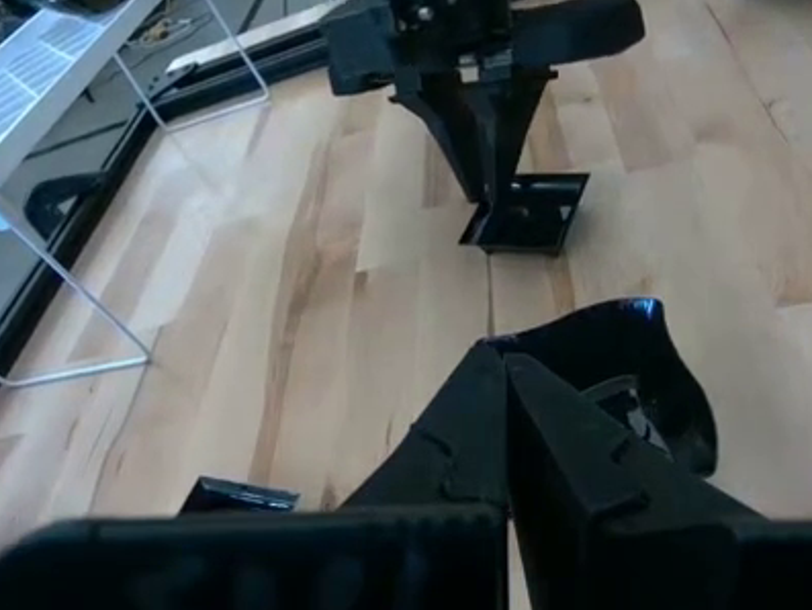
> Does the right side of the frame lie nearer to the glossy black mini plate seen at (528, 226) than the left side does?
yes
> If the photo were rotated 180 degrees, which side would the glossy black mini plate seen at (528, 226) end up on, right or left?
left
